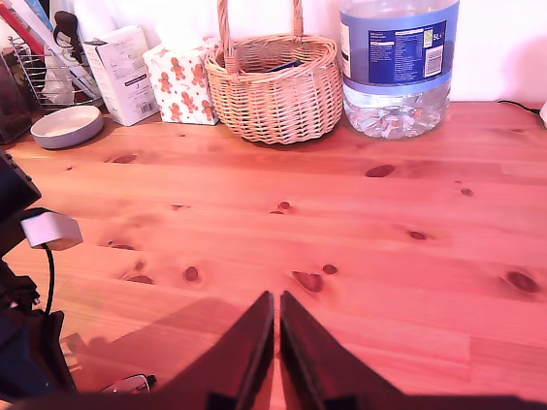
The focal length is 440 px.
(1) What's the camera's distance to the spot at 403,246?
A) 46.9 centimeters
B) 73.9 centimeters
Solution: A) 46.9 centimeters
(2) What's the camera's distance to the spot at 538,124?
A) 7.7 centimeters
B) 31.3 centimeters
C) 15.6 centimeters
D) 63.1 centimeters
Solution: D) 63.1 centimeters
(3) What's the camera's distance to the spot at 538,212?
A) 48.5 centimeters
B) 78.4 centimeters
Solution: A) 48.5 centimeters
(4) What's the camera's distance to the spot at 308,144?
A) 67.8 centimeters
B) 10.8 centimeters
C) 36.7 centimeters
D) 19.9 centimeters
Solution: A) 67.8 centimeters
(5) What's the camera's distance to the spot at 434,24?
A) 107.1 centimeters
B) 55.2 centimeters
Solution: B) 55.2 centimeters
(6) What's the camera's distance to the spot at 207,127?
A) 121.1 centimeters
B) 32.1 centimeters
C) 77.8 centimeters
D) 49.9 centimeters
Solution: C) 77.8 centimeters
